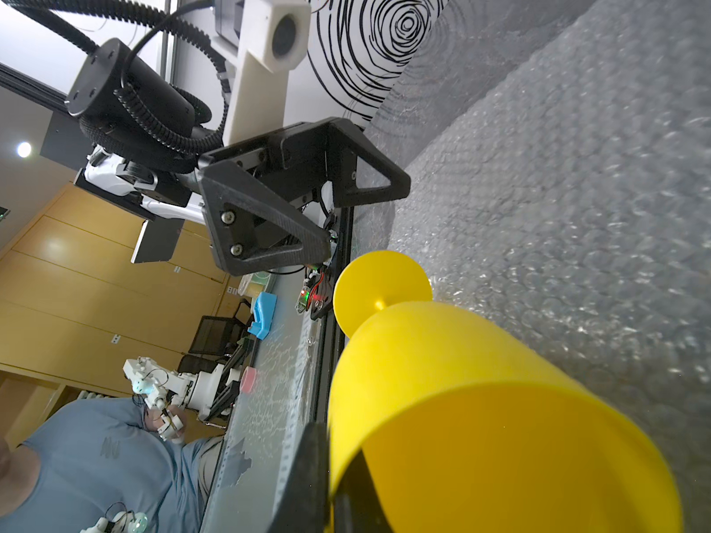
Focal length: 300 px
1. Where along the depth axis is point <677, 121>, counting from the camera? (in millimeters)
141 mm
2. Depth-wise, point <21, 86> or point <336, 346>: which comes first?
point <336, 346>
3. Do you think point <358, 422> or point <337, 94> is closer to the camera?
point <358, 422>
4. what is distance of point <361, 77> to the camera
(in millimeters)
616 mm
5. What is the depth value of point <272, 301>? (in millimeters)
753 mm
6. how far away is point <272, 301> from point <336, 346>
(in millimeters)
437 mm
